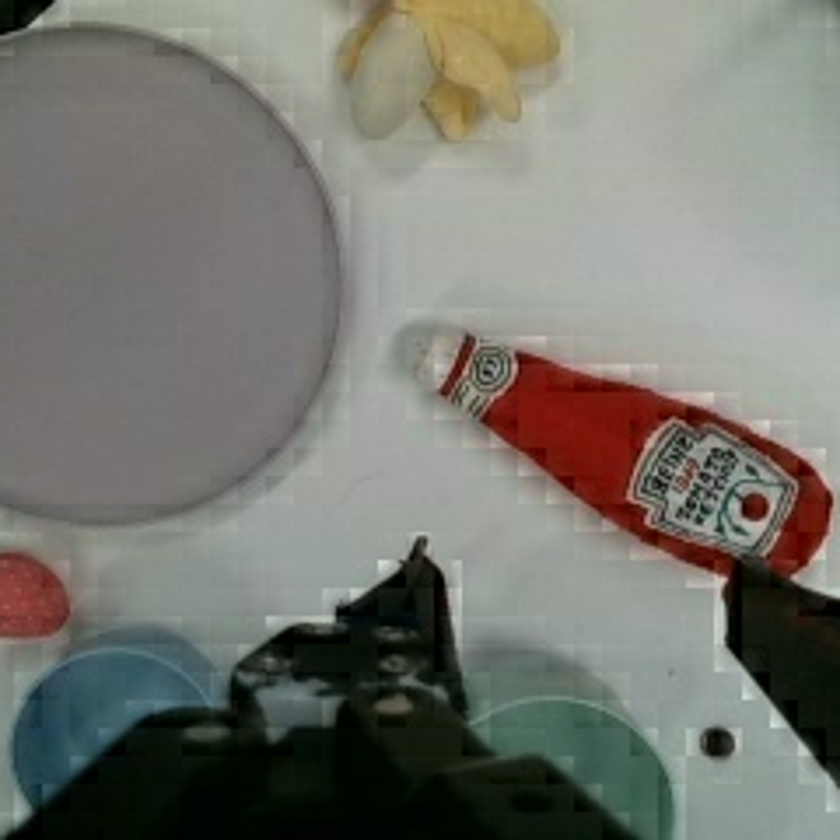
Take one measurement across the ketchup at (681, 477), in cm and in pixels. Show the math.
Real span ≈ 20.5 cm
Endpoints: (456, 364), (819, 546)
Span in the image = √((819 - 456)² + (546 - 364)²) = 406 px
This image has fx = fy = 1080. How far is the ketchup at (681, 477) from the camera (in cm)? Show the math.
Depth = focal length × real span / span in the image = 1080 × 20.5 / 406 = 54.5 cm
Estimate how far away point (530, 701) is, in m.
0.561
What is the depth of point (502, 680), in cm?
56.5
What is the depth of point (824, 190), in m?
0.570
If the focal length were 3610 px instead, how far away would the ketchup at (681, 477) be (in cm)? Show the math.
Depth = focal length × real span / span in the image = 3610 × 20.5 / 406 = 182.3 cm
